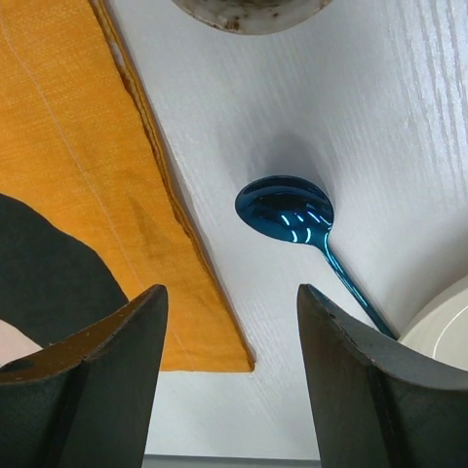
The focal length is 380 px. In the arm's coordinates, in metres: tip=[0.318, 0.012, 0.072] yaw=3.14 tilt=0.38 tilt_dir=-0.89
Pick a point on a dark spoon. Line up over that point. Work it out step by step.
Dark spoon: at (287, 209)
Spot straight below the gripper: (253, 234)
Gap right in the picture ≈ 0.015 m
Gap up in the picture ≈ 0.018 m
Picture right, in the arm's axes = (cos(yaw), sin(yaw)) = (cos(3.14), sin(3.14)) = (-1.000, 0.002)
Picture up, in the arm's axes = (-sin(yaw), cos(yaw)) = (-0.002, -1.000)
Move = gap right × picture right + gap up × picture up = 0.015 × (-1.000, 0.002) + 0.018 × (-0.002, -1.000) = (-0.015, -0.018) m
New position = tip + move = (0.318, 0.012) + (-0.015, -0.018) = (0.303, -0.006) m
Length of the move = √((-0.015)² + (-0.018)²) = 0.023 m
Lined up to begin with (within 0.02 m)? 0.023 ≥ 0.02, so no
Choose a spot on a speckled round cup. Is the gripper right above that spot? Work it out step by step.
Speckled round cup: at (239, 17)
Spot straight below the gripper: (253, 234)
Gap right in the picture ≈ -0.002 m
Gap up in the picture ≈ 0.092 m
Picture right, in the arm's axes = (cos(yaw), sin(yaw)) = (cos(3.14), sin(3.14)) = (-1.000, 0.002)
Picture up, in the arm's axes = (-sin(yaw), cos(yaw)) = (-0.002, -1.000)
Move = gap right × picture right + gap up × picture up = -0.002 × (-1.000, 0.002) + 0.092 × (-0.002, -1.000) = (0.002, -0.092) m
New position = tip + move = (0.318, 0.012) + (0.002, -0.092) = (0.320, -0.080) m
Length of the move = √(0.002² + (-0.092)²) = 0.092 m
Lined up (within 0.02 m)? 0.092 ≥ 0.02, so no
